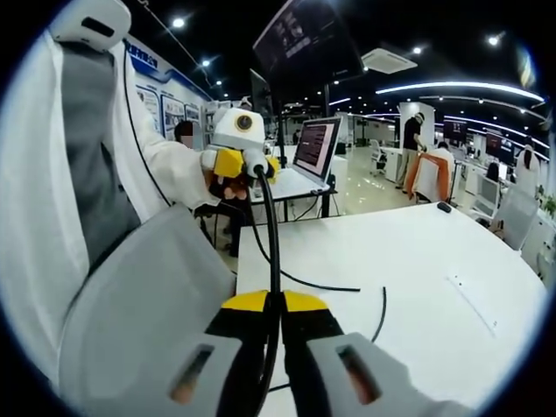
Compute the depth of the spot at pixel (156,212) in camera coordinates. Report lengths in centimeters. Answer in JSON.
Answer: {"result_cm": 29.2}
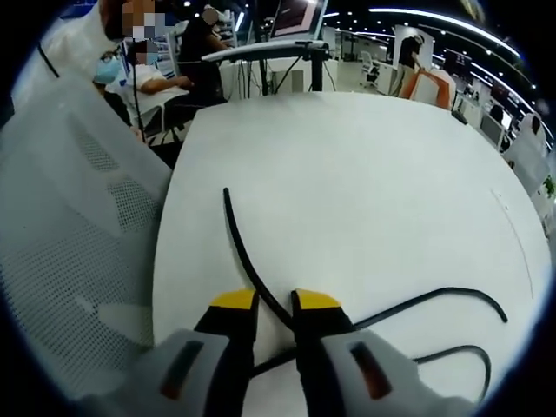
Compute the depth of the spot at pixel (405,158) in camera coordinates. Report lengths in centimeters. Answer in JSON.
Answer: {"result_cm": 22.2}
